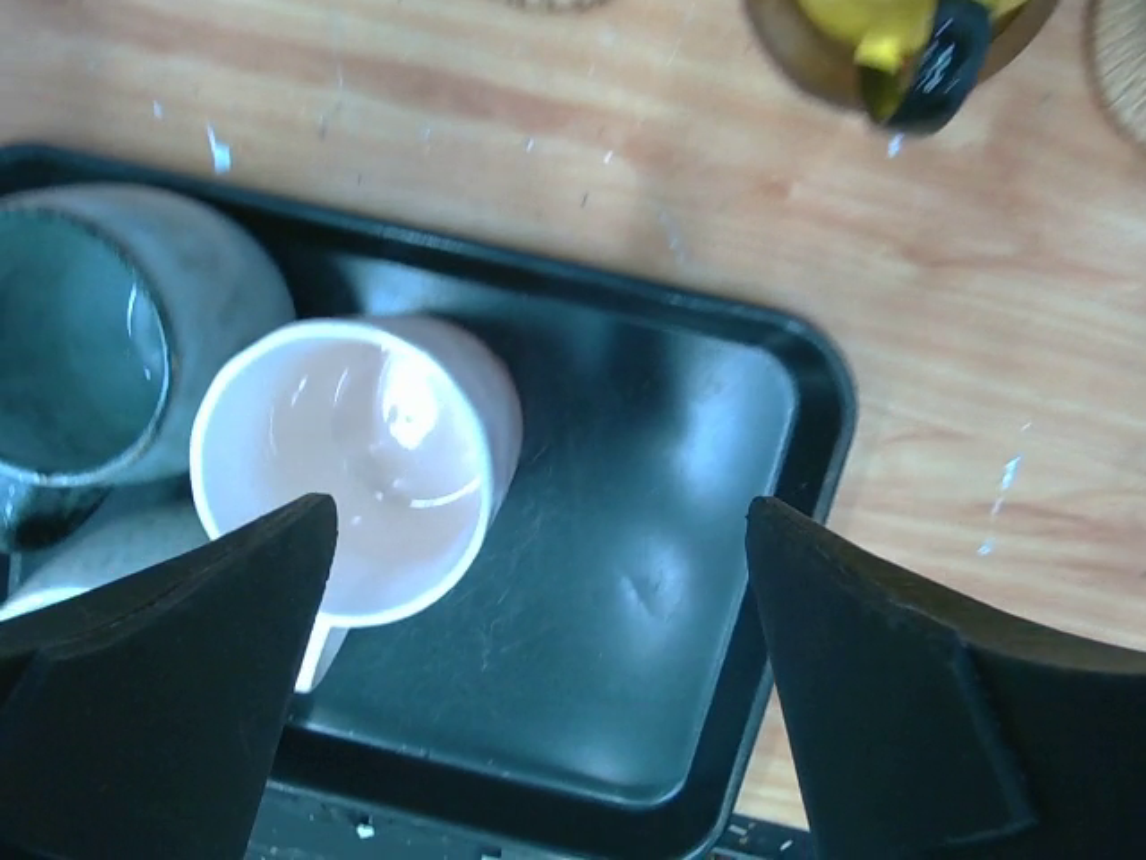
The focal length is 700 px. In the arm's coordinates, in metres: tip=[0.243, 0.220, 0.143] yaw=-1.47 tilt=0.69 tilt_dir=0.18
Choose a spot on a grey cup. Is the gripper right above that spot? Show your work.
Grey cup: pixel (90, 332)
Spot straight below the gripper: (571, 418)
Gap right in the picture ≈ -0.172 m
Gap up in the picture ≈ 0.035 m
Picture right, in the arm's axes = (cos(yaw), sin(yaw)) = (cos(-1.47), sin(-1.47)) = (0.101, -0.995)
Picture up, in the arm's axes = (-sin(yaw), cos(yaw)) = (0.995, 0.101)
Move = gap right * picture right + gap up * picture up = -0.172 * (0.101, -0.995) + 0.035 * (0.995, 0.101) = (0.017, 0.175) m
New position = tip + move = (0.243, 0.220) + (0.017, 0.175) = (0.260, 0.395) m
Distance to move = sqrt(0.017^2 + 0.175^2) = 0.176 m
Lined up (within 0.02 m)? 0.176 >= 0.02, so no
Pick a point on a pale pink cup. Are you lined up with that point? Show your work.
Pale pink cup: pixel (384, 412)
Spot straight below the gripper: (571, 418)
Gap right in the picture ≈ -0.074 m
Gap up in the picture ≈ 0.001 m
Picture right, in the arm's axes = (cos(yaw), sin(yaw)) = (cos(-1.47), sin(-1.47)) = (0.101, -0.995)
Picture up, in the arm's axes = (-sin(yaw), cos(yaw)) = (0.995, 0.101)
Move = gap right * picture right + gap up * picture up = -0.074 * (0.101, -0.995) + 0.001 * (0.995, 0.101) = (-0.006, 0.074) m
New position = tip + move = (0.243, 0.220) + (-0.006, 0.074) = (0.237, 0.294) m
Distance to move = sqrt((-0.006)^2 + 0.074^2) = 0.074 m
Lined up (within 0.02 m)? 0.074 >= 0.02, so no
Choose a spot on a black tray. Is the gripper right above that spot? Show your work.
Black tray: pixel (570, 706)
Spot straight below the gripper: (571, 418)
Gap right in the picture ≈ 0.000 m
Gap up in the picture ≈ -0.128 m
Picture right, in the arm's axes = (cos(yaw), sin(yaw)) = (cos(-1.47), sin(-1.47)) = (0.101, -0.995)
Picture up, in the arm's axes = (-sin(yaw), cos(yaw)) = (0.995, 0.101)
Move = gap right * picture right + gap up * picture up = 0.000 * (0.101, -0.995) + (-0.128) * (0.995, 0.101) = (-0.127, -0.013) m
New position = tip + move = (0.243, 0.220) + (-0.127, -0.013) = (0.116, 0.207) m
Distance to move = sqrt((-0.127)^2 + (-0.013)^2) = 0.128 m
Lined up (within 0.02 m)? 0.128 >= 0.02, so no
